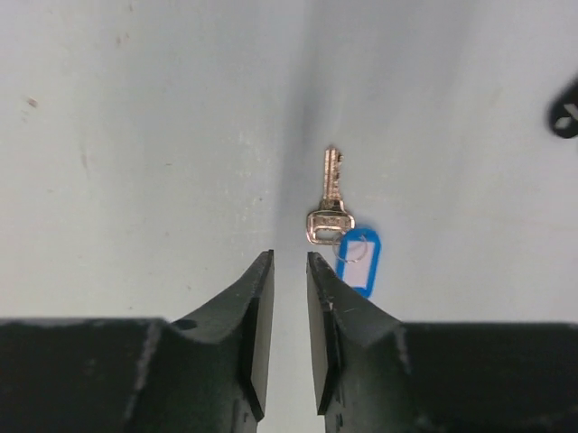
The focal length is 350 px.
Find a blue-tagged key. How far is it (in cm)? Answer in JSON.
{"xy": [359, 247], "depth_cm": 19.6}
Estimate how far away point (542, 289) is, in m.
0.199
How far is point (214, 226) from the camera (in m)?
0.199
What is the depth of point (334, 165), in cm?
18.4
